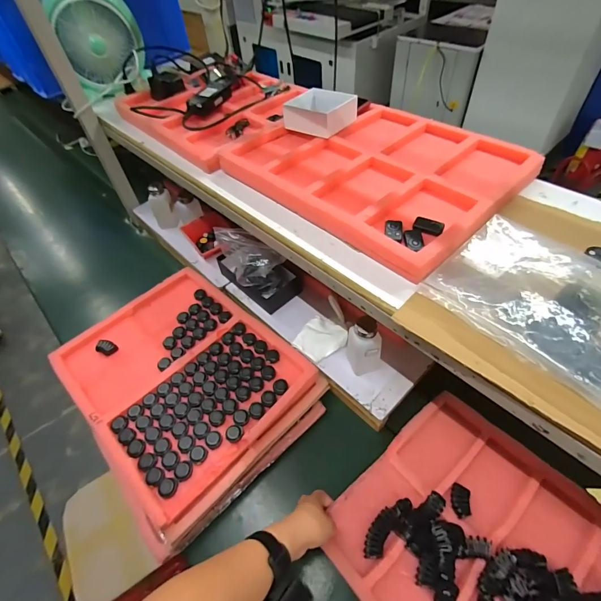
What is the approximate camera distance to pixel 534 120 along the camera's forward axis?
2.00 meters

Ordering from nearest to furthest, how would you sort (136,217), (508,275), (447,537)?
(508,275) → (447,537) → (136,217)

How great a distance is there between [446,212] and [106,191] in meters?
1.20

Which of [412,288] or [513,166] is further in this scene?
[513,166]

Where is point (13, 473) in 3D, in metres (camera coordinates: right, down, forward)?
(-1.145, 0.691, 1.392)

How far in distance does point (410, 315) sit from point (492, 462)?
377 mm

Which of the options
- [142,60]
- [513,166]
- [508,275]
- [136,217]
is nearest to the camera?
[508,275]

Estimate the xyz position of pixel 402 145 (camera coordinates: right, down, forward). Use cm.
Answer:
(19.1, -29.0, 65.3)

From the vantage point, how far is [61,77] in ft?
2.67

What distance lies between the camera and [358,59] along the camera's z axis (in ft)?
7.85

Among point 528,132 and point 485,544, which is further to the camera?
point 528,132

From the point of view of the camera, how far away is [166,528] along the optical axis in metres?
0.55

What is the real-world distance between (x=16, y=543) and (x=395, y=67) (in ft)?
10.34

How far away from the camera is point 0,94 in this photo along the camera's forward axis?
6.120ft

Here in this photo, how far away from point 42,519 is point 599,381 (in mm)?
1723

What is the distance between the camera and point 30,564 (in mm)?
1220

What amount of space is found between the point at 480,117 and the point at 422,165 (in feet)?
6.80

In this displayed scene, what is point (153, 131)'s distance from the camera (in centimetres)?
78.3

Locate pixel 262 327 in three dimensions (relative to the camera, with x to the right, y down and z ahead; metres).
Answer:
(-0.085, 0.061, 0.774)

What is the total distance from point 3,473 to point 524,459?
179.8 cm

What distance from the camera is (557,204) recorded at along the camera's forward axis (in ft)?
1.87

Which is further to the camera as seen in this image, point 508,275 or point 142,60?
point 142,60

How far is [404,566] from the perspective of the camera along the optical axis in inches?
20.87
